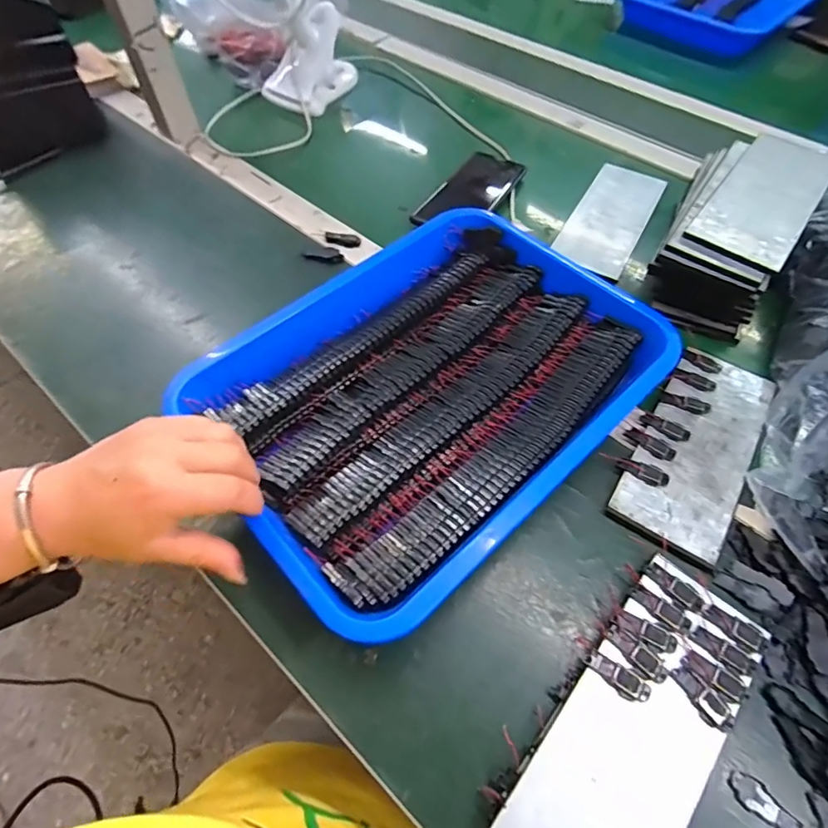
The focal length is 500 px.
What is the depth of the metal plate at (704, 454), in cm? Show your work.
Edge pixels: (717, 357), (653, 539)
True size ≈ 15.6 cm
Apparent size = √((717 − 653)² + (539 − 357)²) = 193 px
Depth = focal length × true size / apparent size = 500 × 15.6 / 193 = 40.4 cm
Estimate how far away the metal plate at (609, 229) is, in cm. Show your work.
Edge pixels: (633, 170), (583, 268)
True size ≈ 12.5 cm
Apparent size = √((633 − 583)² + (268 − 170)²) = 110 px
Depth = focal length × true size / apparent size = 500 × 12.5 / 110 = 56.8 cm
